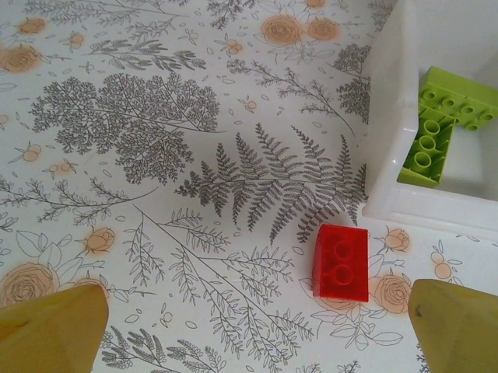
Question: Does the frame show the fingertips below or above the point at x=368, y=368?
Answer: above

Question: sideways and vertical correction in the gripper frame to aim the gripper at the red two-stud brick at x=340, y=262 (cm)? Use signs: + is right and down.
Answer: (5.7, 6.2)

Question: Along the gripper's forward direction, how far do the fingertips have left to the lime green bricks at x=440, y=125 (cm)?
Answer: 17.6

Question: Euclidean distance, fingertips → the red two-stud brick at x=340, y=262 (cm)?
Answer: 12.4

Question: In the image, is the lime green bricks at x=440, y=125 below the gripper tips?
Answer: no

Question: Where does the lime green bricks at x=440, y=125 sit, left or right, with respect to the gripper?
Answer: right

